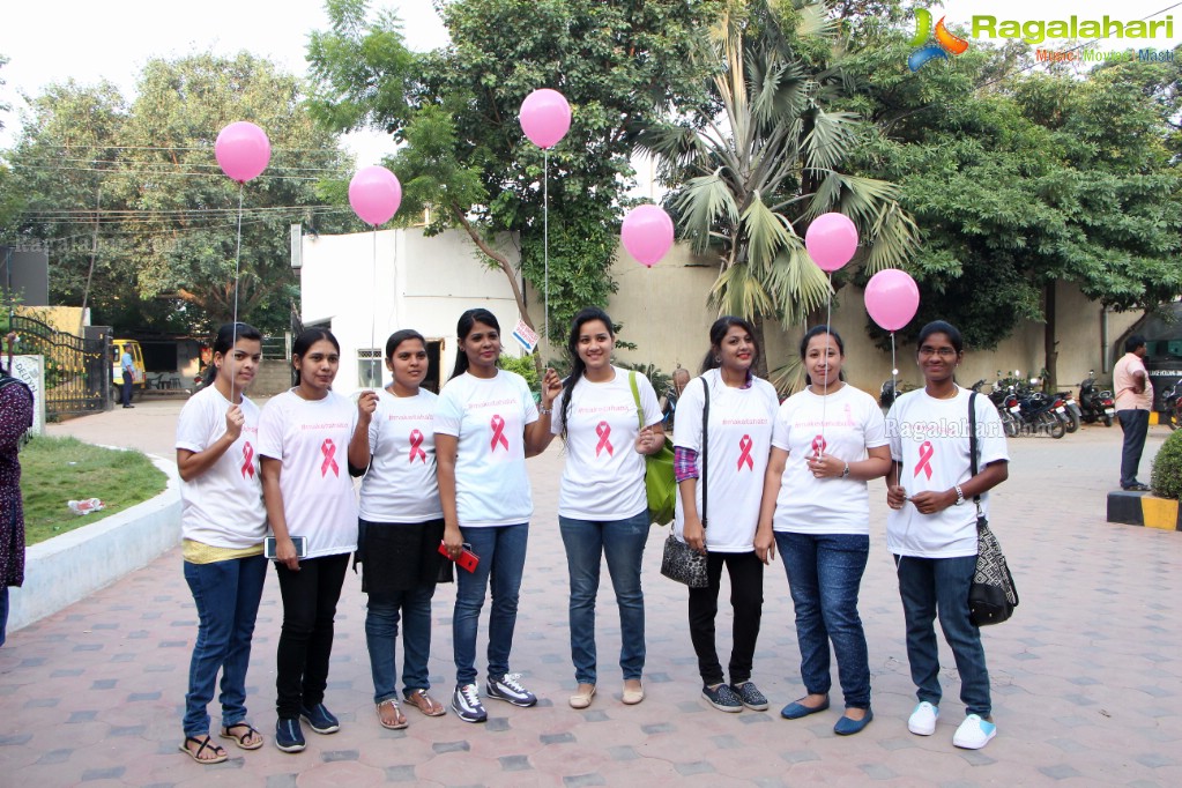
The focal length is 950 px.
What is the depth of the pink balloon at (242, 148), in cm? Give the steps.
Edge pixels: (242, 121), (242, 183)
Physical span ≈ 30.7 cm
Apparent span = 183 - 121 = 62 px
Depth = focal length · physical span / apparent span = 950 · 30.7 / 62 = 470.4 cm
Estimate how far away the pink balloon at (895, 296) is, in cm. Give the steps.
Edge pixels: (892, 268), (892, 332)
Physical span ≈ 34.5 cm
Apparent span = 332 - 268 = 64 px
Depth = focal length · physical span / apparent span = 950 · 34.5 / 64 = 512.1 cm
